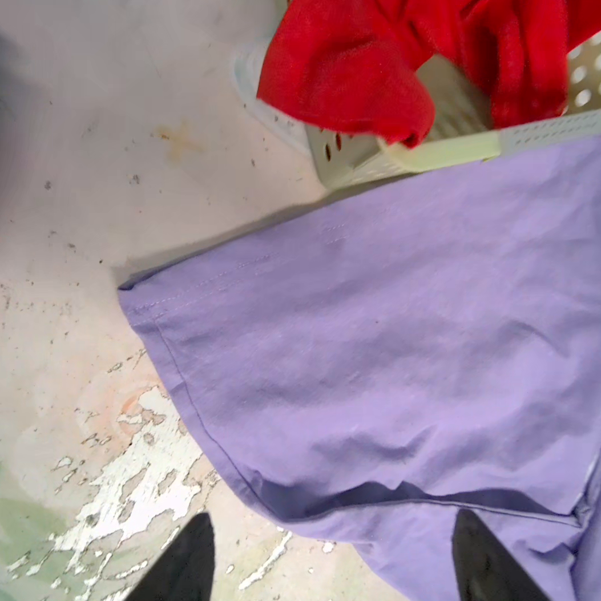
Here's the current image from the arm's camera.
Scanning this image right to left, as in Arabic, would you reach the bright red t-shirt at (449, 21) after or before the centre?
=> before
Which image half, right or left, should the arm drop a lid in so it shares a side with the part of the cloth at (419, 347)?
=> right
